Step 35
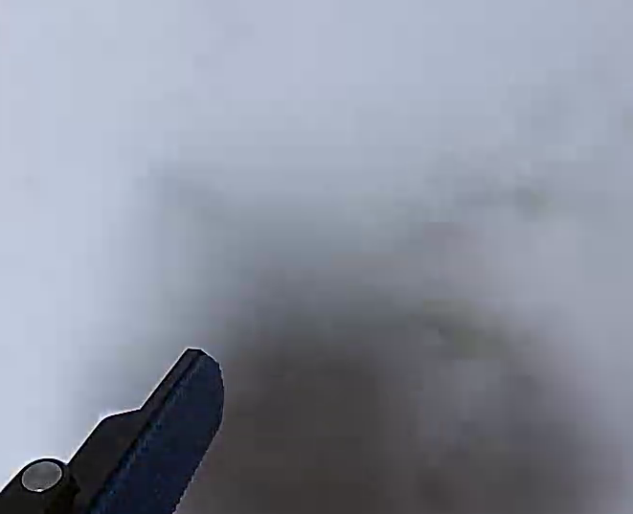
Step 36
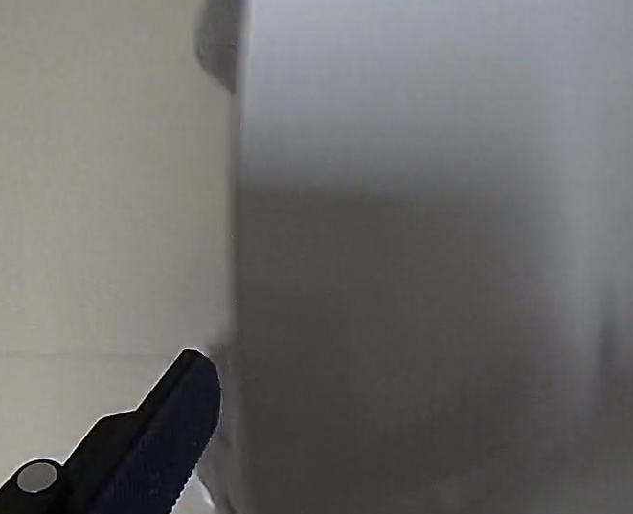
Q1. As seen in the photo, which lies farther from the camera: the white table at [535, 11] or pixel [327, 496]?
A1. white table at [535, 11]

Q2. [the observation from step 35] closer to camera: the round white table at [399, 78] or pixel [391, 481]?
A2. pixel [391, 481]

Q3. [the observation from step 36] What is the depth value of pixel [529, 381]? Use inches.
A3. 5.5

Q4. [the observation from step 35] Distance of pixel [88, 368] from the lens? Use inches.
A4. 6.8

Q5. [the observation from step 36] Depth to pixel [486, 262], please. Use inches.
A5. 5.6

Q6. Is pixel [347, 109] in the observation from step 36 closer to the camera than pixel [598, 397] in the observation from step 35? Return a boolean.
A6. true

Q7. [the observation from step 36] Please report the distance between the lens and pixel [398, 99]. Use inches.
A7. 5.8

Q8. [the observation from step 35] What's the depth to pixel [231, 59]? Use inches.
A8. 8.2

